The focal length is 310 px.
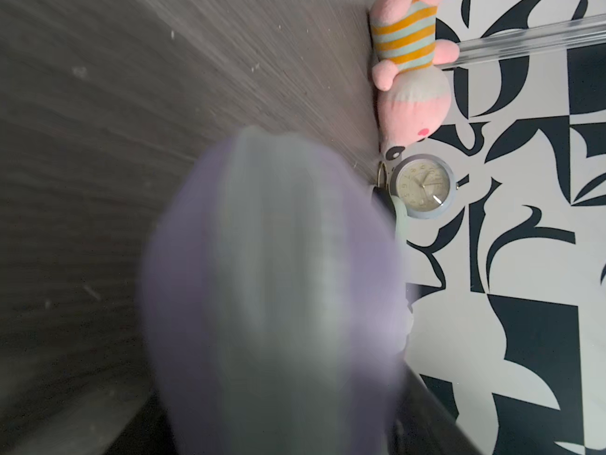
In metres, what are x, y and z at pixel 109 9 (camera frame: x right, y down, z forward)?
(-0.061, -0.064, 0.090)

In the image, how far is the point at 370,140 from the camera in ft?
1.346

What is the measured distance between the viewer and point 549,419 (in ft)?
1.951

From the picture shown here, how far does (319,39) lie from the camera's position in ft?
0.799

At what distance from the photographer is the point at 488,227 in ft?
2.147

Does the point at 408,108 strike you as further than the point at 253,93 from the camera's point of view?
Yes

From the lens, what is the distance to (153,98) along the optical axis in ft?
0.352

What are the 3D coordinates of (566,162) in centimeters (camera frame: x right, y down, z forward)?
(49.2, -11.7, 61.0)

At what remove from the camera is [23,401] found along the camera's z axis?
0.264 feet

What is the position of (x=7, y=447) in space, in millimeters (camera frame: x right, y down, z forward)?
(-74, 51, 78)

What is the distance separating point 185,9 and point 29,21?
0.060 m

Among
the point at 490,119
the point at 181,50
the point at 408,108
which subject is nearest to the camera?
the point at 181,50

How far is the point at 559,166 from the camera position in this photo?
2.015ft

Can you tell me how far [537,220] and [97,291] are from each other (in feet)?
2.395

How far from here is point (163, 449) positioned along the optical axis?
0.068m

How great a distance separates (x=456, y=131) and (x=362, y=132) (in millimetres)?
418

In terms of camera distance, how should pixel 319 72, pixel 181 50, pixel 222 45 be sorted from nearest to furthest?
pixel 181 50
pixel 222 45
pixel 319 72

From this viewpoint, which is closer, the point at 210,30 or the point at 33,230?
the point at 33,230

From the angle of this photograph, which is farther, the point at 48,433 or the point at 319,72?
the point at 319,72

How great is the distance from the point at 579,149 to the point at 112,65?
2.534 ft

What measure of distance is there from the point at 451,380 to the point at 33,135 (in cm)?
74.8

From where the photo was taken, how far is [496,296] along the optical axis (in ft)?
2.100

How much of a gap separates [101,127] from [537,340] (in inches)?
29.10
